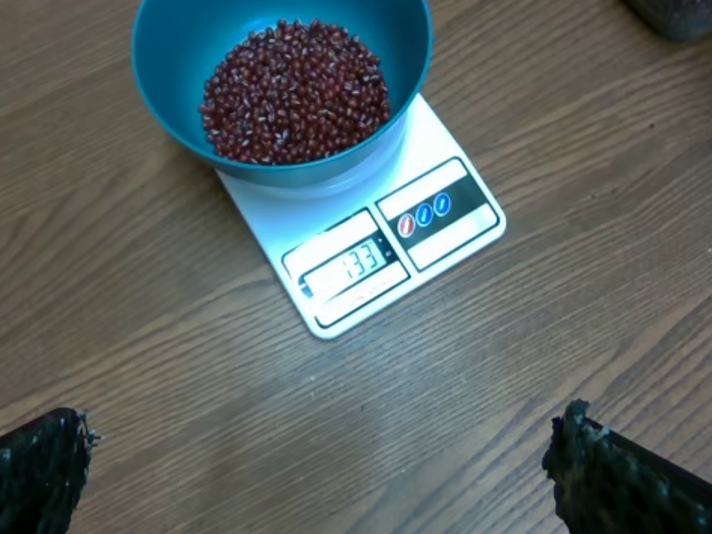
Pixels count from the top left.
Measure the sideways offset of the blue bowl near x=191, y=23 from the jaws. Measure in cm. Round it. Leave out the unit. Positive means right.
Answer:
-9
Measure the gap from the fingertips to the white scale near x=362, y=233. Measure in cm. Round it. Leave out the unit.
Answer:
24
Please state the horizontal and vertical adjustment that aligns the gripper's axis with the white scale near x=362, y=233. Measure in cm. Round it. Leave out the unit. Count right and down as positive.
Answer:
2, 5
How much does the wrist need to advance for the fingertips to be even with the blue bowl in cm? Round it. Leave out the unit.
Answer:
27
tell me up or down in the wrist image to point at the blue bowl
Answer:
up
